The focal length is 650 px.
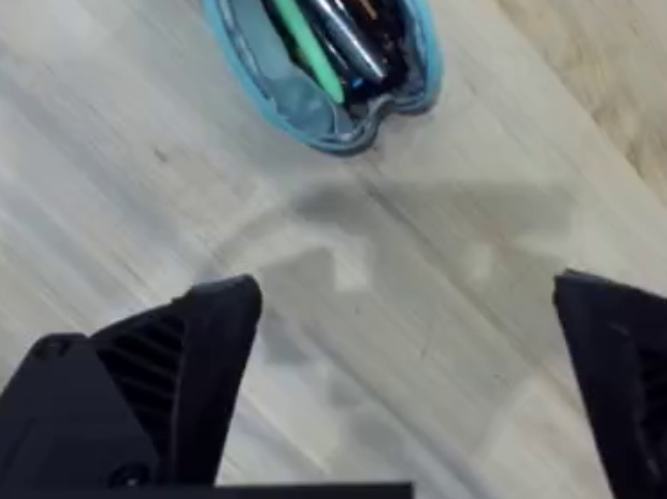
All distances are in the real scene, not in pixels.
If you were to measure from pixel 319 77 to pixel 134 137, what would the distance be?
0.400 feet

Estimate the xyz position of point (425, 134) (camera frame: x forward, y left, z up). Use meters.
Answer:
(0.399, -0.058, 0.072)

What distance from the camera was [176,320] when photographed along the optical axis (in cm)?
18.3

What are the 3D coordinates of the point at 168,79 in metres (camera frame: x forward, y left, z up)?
(0.394, 0.096, 0.100)

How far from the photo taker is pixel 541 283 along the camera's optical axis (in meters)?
0.412

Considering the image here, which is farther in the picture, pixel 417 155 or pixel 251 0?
pixel 417 155

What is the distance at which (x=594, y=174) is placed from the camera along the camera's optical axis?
40.3 cm

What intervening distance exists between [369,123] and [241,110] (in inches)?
3.28

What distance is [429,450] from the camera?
426 mm

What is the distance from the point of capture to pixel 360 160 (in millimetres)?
401

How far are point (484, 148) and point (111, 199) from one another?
0.748ft

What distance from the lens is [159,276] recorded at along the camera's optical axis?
16.09 inches

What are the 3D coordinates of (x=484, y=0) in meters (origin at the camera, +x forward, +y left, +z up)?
(0.389, -0.092, 0.152)

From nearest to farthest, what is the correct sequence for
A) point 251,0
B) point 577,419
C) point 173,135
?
point 251,0 < point 173,135 < point 577,419

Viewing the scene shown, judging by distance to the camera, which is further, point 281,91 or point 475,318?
point 475,318

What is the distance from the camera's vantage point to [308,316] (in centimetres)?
41.3

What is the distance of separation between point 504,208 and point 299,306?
143 millimetres

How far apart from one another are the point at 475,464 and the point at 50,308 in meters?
0.285

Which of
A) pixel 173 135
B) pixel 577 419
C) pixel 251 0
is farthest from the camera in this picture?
pixel 577 419

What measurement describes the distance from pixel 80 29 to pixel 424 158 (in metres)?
0.212

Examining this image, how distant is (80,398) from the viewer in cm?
15.3

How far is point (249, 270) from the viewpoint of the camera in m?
0.409

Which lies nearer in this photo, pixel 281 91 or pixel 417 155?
pixel 281 91
